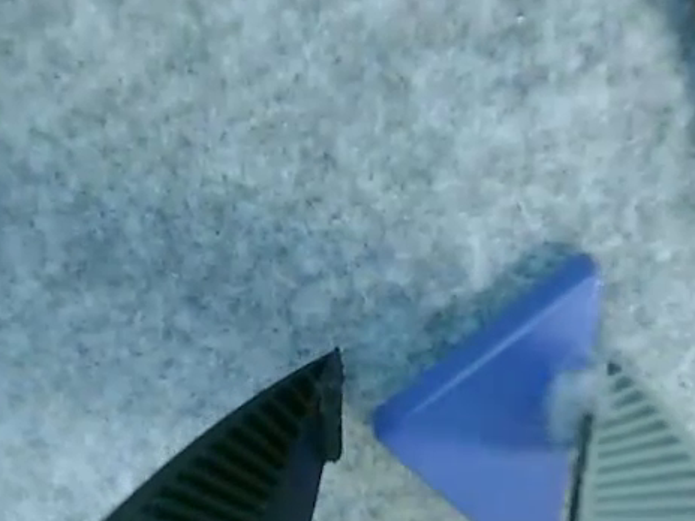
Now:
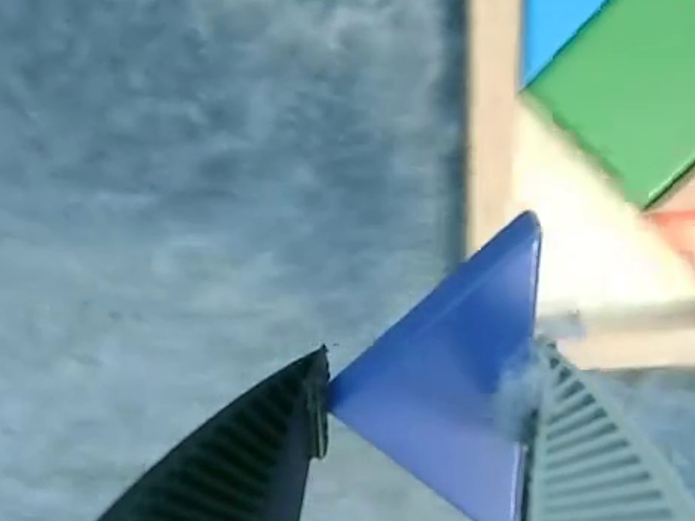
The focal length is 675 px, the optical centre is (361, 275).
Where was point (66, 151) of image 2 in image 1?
[250, 366]
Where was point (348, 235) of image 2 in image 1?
[615, 354]
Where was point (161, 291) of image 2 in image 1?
[402, 481]
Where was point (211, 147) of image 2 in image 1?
[413, 307]
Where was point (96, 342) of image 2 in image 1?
out of view
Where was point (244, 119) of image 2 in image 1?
[443, 262]
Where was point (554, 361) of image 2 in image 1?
on the gripper
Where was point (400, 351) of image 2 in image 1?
moved
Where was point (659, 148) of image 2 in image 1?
out of view
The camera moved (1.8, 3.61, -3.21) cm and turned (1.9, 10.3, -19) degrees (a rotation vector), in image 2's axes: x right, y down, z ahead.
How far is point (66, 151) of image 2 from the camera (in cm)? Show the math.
Same point in image 1: (250, 366)
Lens distortion: small
With the camera's turn undone = (250, 366) rotated by (-1.9, -10.3, 19) degrees = (92, 330)
Shift in y = 330 − 151 = 179 px
Pixels from centre = 330 − 275 = 55 px
Depth = (focal length × move down − pixels from centre × move ahead) ÷ shift = (675 × 3.61 − 55 × (-3.21)) ÷ 179 = (2436.75 − (-176.55)) ÷ 179 = 2613.3 ÷ 179 = 14.6 cm
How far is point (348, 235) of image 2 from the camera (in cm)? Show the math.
Same point in image 1: (615, 354)
Lens distortion: small
With the camera's turn undone = (615, 354) rotated by (-1.9, -10.3, 19) degrees = (446, 428)
Shift in y = 428 − 235 = 193 px
Pixels from centre = 428 − 275 = 153 px
Depth = (focal length × move down − pixels from centre × move ahead) ÷ shift = (675 × 3.61 − 153 × (-3.21)) ÷ 193 = (2436.75 − (-491.13)) ÷ 193 = 2927.88 ÷ 193 = 15.2 cm
